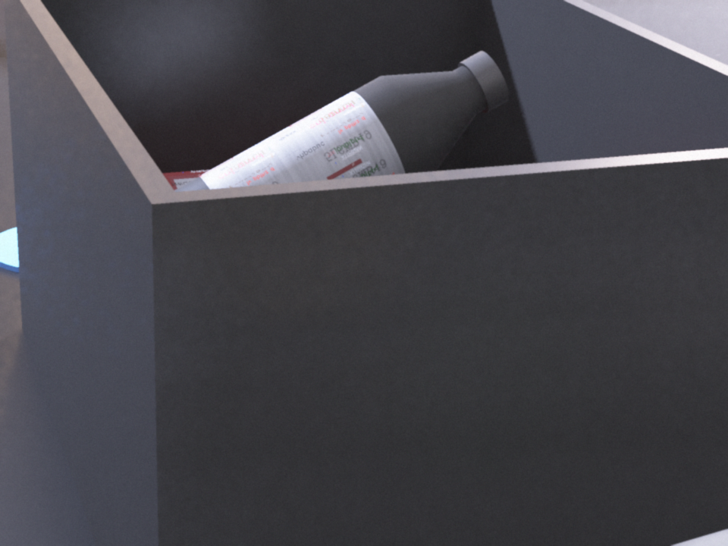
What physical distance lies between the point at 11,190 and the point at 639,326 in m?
0.70

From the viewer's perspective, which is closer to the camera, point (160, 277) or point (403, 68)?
point (160, 277)

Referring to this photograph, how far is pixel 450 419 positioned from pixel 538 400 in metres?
0.04

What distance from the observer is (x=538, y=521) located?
59.8 cm

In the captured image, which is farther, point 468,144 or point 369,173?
point 468,144

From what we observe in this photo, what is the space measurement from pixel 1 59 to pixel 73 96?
94.6 cm

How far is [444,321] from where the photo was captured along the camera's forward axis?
21.55 inches

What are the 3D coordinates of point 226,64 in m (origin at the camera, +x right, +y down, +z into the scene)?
(-0.083, -0.125, 0.893)

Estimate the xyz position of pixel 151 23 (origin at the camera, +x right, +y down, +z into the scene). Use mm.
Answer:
(-124, -145, 868)

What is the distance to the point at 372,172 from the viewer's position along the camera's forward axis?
2.461 feet

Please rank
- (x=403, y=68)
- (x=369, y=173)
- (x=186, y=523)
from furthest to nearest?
1. (x=403, y=68)
2. (x=369, y=173)
3. (x=186, y=523)

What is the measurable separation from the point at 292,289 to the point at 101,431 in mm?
168

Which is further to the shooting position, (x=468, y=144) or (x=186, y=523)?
(x=468, y=144)

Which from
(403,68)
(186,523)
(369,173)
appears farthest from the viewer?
(403,68)

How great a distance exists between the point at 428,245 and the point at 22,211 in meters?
0.39

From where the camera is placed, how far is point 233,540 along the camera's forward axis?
551 mm

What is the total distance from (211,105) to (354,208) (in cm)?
39.9

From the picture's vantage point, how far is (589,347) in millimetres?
574

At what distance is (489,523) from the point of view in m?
0.59

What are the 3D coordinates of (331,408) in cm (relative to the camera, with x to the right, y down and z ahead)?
(-1.2, 5.0, 54.5)

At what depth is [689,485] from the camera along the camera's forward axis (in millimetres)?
618

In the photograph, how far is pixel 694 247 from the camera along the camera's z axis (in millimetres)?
573

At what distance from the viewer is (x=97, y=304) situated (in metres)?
0.62
